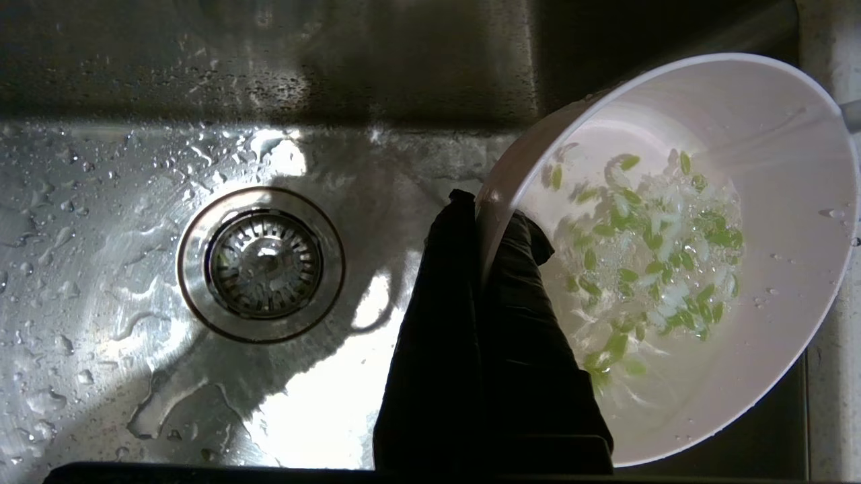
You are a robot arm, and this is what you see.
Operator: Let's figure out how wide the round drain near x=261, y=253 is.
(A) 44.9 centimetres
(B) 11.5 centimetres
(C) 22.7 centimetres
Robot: B
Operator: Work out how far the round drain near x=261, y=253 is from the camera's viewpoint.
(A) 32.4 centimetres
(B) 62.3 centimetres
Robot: A
